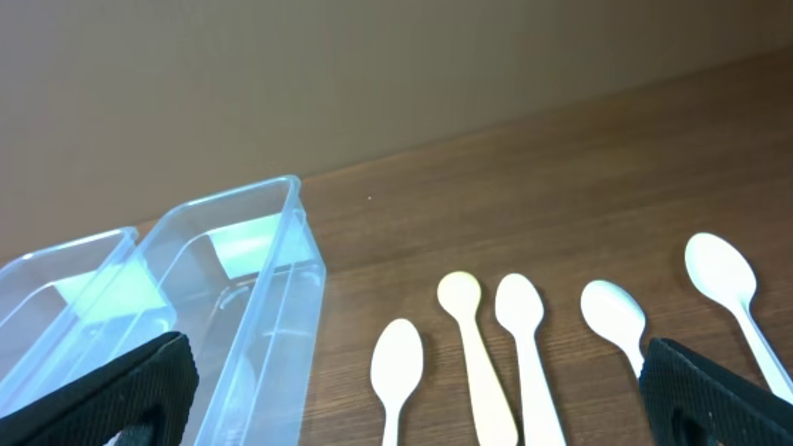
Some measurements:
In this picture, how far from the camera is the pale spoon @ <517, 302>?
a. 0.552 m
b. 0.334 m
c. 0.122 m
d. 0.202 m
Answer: b
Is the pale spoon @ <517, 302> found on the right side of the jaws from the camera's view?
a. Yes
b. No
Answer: a
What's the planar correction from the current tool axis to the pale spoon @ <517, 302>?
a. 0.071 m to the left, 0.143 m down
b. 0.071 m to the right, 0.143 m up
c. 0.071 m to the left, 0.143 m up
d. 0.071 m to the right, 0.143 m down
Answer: d
